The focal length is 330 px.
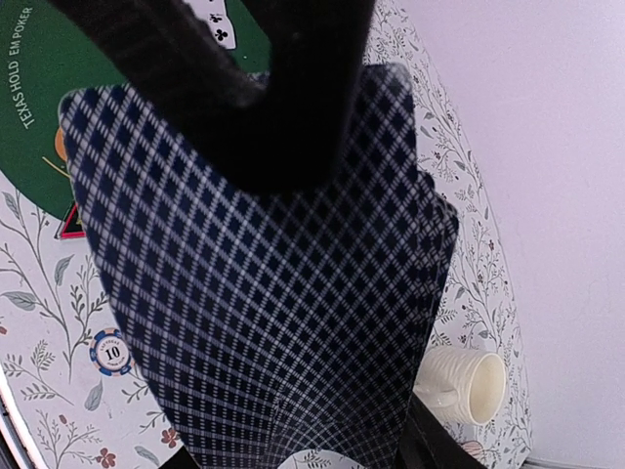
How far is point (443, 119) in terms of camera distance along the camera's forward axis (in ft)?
1.714

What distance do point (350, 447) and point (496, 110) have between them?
575 mm

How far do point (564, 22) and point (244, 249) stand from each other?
0.585 meters

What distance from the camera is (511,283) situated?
1.770 ft

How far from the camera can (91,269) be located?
22.8 cm

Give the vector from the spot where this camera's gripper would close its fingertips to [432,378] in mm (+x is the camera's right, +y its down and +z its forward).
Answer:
(137, 119, 255)

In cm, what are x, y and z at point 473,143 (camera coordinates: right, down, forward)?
(28.8, -16.2, 54.3)

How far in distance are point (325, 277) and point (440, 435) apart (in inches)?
1.86

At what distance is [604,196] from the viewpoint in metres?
0.370

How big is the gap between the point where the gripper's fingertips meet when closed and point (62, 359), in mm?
234

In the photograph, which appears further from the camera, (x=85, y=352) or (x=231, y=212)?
(x=85, y=352)

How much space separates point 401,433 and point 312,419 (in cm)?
2.4

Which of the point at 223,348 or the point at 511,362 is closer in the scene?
the point at 223,348

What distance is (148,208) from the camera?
4.6 centimetres

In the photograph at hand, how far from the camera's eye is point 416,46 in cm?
54.0

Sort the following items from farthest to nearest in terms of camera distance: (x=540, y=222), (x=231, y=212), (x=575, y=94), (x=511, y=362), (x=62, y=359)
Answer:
(x=511, y=362) > (x=540, y=222) > (x=575, y=94) > (x=62, y=359) > (x=231, y=212)

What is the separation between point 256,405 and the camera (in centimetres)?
6.9

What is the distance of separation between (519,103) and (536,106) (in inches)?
1.26

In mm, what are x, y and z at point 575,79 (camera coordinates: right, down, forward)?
(396, -232, 359)

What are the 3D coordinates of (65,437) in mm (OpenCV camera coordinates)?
(-204, 168, 183)

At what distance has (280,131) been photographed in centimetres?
4.4

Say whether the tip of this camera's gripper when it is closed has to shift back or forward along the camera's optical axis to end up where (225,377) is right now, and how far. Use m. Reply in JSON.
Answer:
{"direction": "back", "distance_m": 0.032}

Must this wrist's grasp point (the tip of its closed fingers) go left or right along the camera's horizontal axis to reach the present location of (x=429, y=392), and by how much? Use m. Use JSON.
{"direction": "right", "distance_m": 0.131}

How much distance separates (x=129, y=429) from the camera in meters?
0.214

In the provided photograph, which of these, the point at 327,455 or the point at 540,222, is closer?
the point at 327,455

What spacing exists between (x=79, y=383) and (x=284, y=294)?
0.257 metres

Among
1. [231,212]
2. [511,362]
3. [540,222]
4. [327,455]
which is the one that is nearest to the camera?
[231,212]
